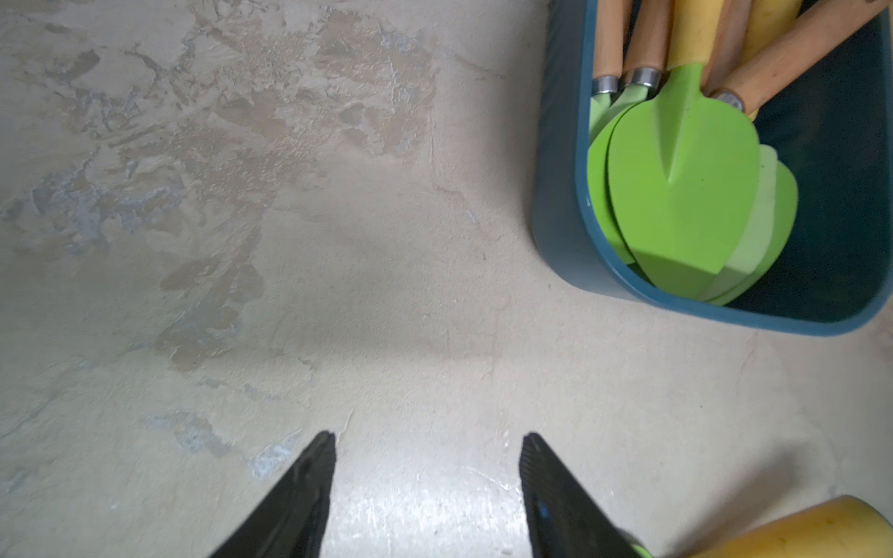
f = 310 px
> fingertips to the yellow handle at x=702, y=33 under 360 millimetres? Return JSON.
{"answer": true}
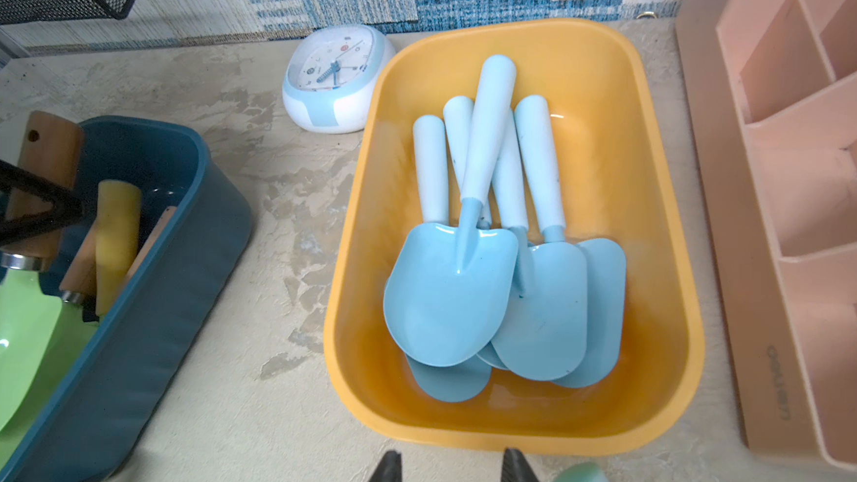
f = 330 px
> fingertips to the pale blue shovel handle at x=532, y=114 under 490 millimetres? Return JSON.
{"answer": true}
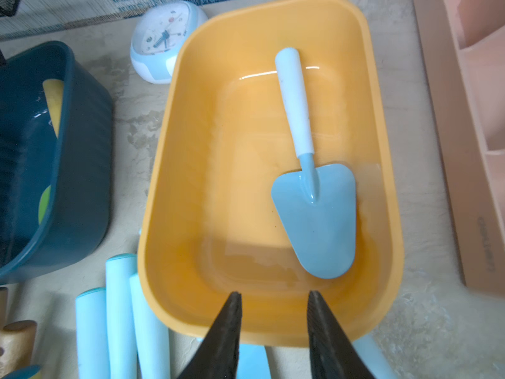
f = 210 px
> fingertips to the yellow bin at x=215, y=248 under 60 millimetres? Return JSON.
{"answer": false}
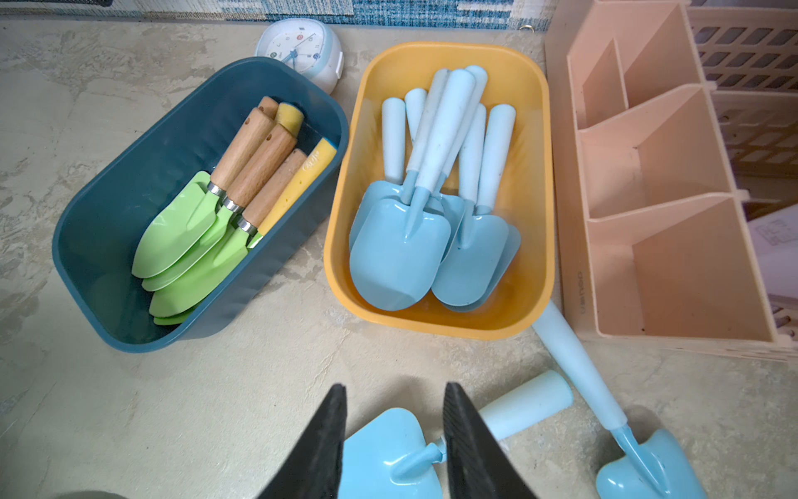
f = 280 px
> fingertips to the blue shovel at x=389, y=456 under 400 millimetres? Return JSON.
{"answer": true}
